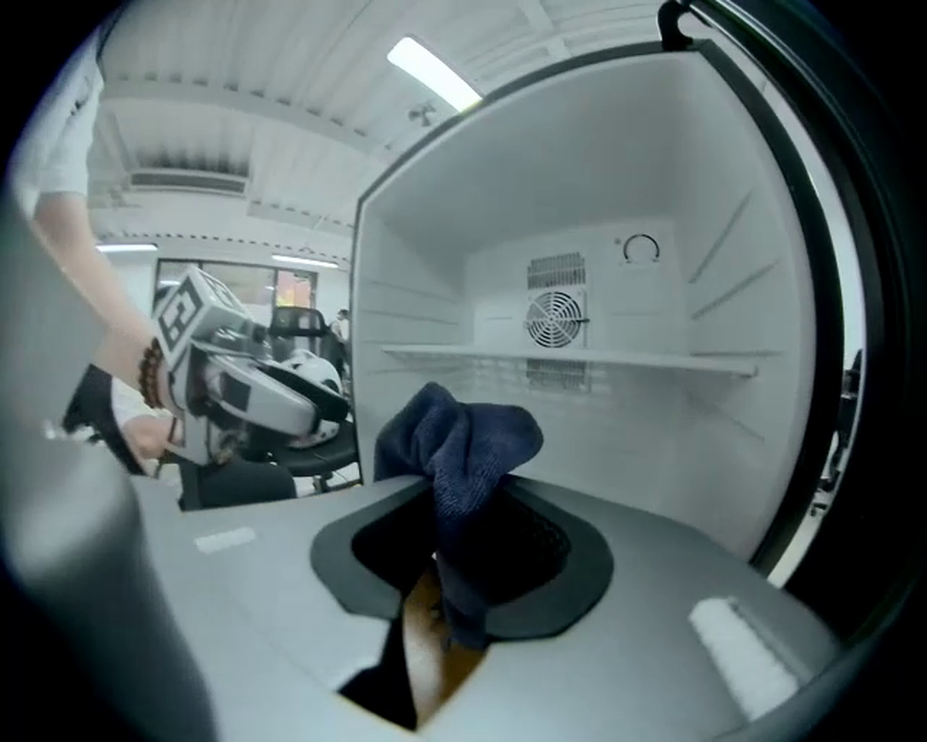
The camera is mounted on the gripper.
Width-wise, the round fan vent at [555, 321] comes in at 8 centimeters.
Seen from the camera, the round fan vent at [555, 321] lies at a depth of 29 centimeters.
